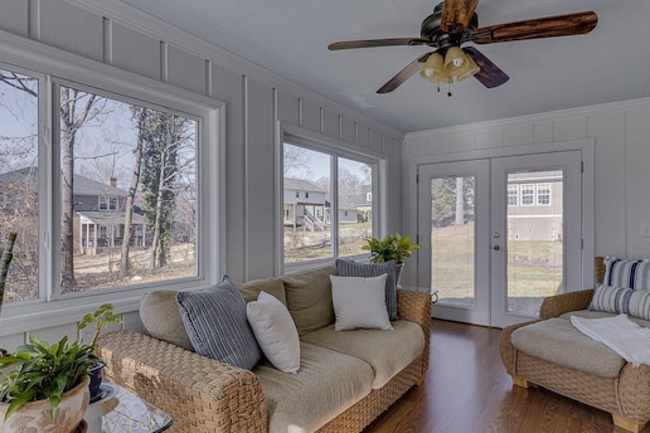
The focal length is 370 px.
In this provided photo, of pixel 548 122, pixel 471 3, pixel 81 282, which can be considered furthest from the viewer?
pixel 548 122

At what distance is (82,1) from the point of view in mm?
1872

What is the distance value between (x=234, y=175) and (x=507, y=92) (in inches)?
94.3

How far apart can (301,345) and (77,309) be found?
1.21m

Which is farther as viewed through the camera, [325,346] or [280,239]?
[280,239]

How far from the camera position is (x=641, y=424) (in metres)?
2.06

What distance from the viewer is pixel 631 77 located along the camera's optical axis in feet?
9.53

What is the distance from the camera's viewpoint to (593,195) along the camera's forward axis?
11.9 feet

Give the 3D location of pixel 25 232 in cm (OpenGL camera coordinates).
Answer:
(-140, -8, -175)

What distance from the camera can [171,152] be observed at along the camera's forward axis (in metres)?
2.38

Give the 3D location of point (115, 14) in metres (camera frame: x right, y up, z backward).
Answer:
(-1.10, 1.05, -2.00)

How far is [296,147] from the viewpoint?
331cm

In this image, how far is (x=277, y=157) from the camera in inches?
116

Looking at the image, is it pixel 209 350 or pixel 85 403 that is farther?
pixel 209 350

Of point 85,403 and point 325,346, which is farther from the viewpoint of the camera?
point 325,346

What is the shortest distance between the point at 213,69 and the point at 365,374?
212cm

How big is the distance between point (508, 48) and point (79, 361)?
2752mm

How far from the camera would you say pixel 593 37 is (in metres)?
2.27

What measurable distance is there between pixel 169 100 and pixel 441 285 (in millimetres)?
3561

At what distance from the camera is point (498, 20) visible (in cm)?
209

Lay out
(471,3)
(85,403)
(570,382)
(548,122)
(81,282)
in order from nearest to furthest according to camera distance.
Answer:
1. (85,403)
2. (471,3)
3. (81,282)
4. (570,382)
5. (548,122)

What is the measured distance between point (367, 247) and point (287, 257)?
81 cm

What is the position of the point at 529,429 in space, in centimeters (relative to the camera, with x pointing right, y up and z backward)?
(120, -125, -214)
